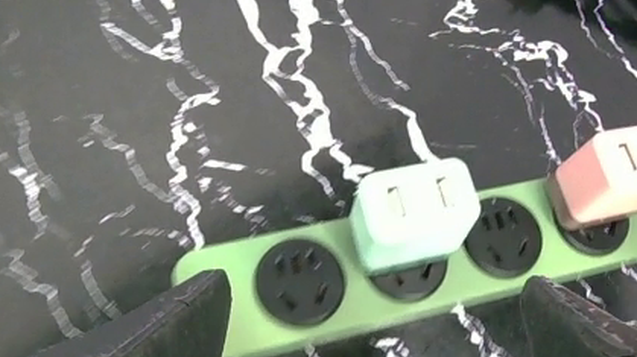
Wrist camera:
From the wrist camera view, how far is the pink plug at (630, 166) from the fingertips?
=> 12.9 cm.
Looking down the gripper's axis, how far ahead of the tips is the long green power strip?
=> 3.2 cm.
What distance along the pointing axis separates the jaws from the pale mint plug at (417, 211)?
=> 5.2 cm.
How far sideways must you move the gripper to be aligned with the pale mint plug at (417, 211)?
=> Right 1.3 cm.
How far is the long green power strip displaced sideways from the gripper fingers?
=> Left 4.7 cm.
